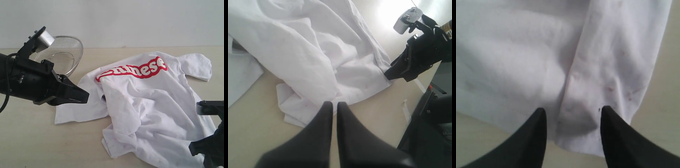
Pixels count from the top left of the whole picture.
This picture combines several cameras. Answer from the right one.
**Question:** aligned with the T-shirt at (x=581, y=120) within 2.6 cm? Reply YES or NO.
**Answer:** YES.

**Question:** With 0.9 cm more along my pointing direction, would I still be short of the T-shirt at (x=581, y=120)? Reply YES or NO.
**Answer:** YES.

